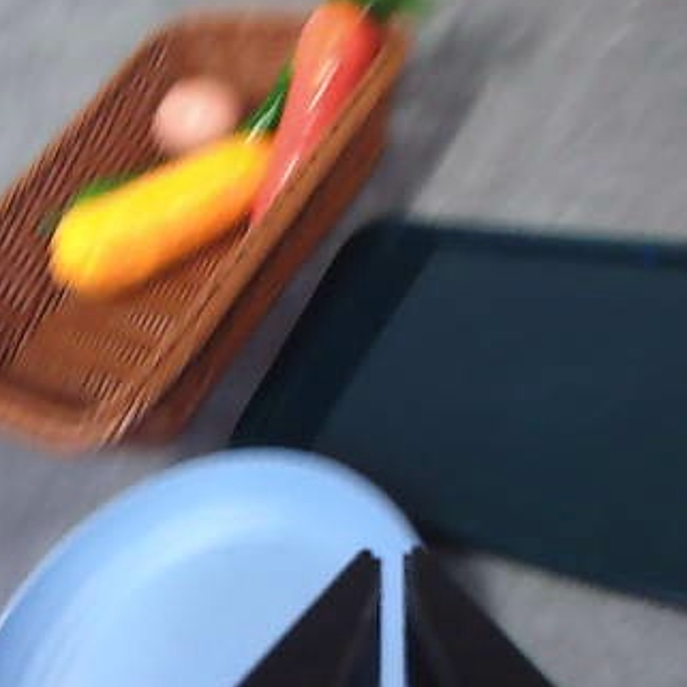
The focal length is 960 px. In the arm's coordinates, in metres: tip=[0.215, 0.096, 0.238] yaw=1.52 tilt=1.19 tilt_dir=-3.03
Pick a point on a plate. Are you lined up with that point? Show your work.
Plate: pixel (168, 649)
Where the gripper would land, going straight down: below the image
Gap right in the image ≈ -0.177 m
Gap up in the image ≈ 0.123 m
Image right, in the arm's axes = (cos(yaw), sin(yaw)) = (cos(1.52), sin(1.52)) = (0.051, 0.999)
Image up, in the arm's axes = (-sin(yaw), cos(yaw)) = (-0.999, 0.051)
Move = gap right × image right + gap up × image up = -0.177 × (0.051, 0.999) + 0.123 × (-0.999, 0.051) = (-0.132, -0.171) m
Goal = tip + move = (0.215, 0.096) + (-0.132, -0.171) = (0.083, -0.075) m
Length of the move = √((-0.132)² + (-0.171)²) = 0.216 m
Lined up (within 0.02 m)? 0.216 ≥ 0.02, so no
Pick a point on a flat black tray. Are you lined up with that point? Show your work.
Flat black tray: pixel (608, 401)
Where the gripper would land, going straight down: below the image
Gap right in the image ≈ 0.013 m
Gap up in the image ≈ 0.188 m
Image right, in the arm's axes = (cos(yaw), sin(yaw)) = (cos(1.52), sin(1.52)) = (0.051, 0.999)
Image up, in the arm's axes = (-sin(yaw), cos(yaw)) = (-0.999, 0.051)
Move = gap right × image right + gap up × image up = 0.013 × (0.051, 0.999) + 0.188 × (-0.999, 0.051) = (-0.187, 0.023) m
Goal = tip + move = (0.215, 0.096) + (-0.187, 0.023) = (0.028, 0.119) m
Length of the move = √((-0.187)² + 0.023²) = 0.188 m
Lined up (within 0.02 m)? 0.188 ≥ 0.02, so no
